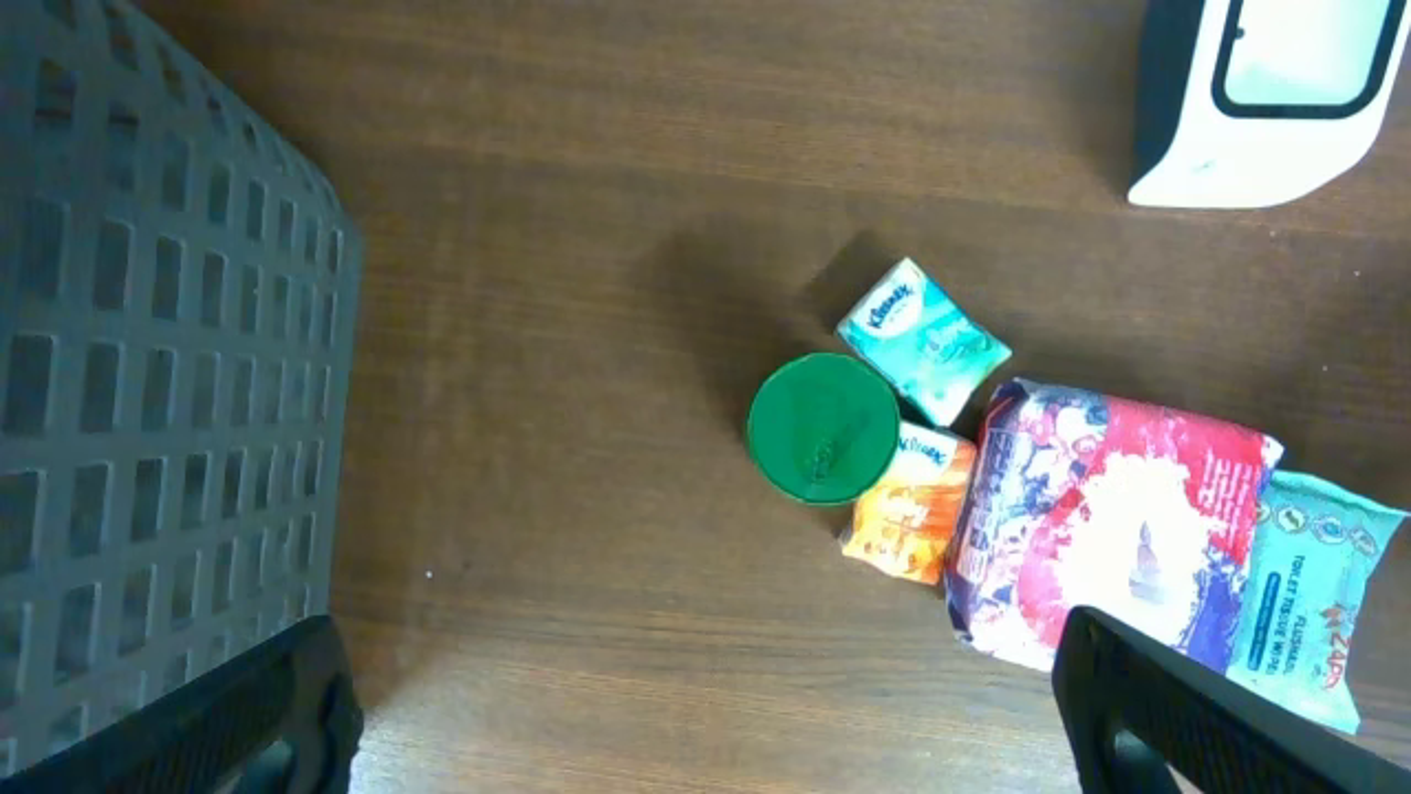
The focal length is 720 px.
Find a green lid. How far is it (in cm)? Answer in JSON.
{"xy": [825, 420], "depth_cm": 31.0}
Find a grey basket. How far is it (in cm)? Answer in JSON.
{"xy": [184, 243], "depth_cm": 24.2}
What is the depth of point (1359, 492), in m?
0.383
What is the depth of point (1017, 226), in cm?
39.2
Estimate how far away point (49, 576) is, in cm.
20.0
